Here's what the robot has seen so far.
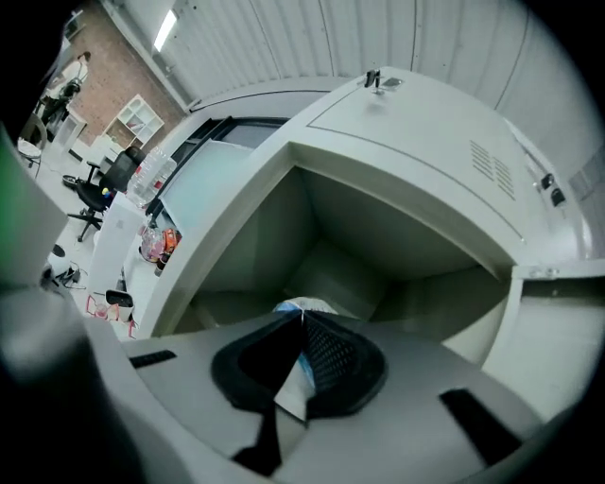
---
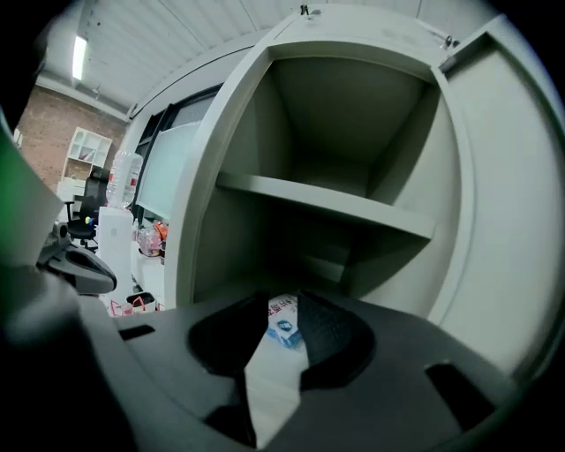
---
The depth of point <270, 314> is 7.2 in.
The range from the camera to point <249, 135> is 8.2 in.
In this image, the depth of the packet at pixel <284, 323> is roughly 6.7 in.
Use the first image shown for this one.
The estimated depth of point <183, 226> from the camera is 49.0 in.
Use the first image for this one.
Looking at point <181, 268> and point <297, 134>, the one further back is point <297, 134>.
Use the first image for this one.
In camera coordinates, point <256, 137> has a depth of 57.7 in.
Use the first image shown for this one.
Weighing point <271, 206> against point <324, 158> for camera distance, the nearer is point <324, 158>.
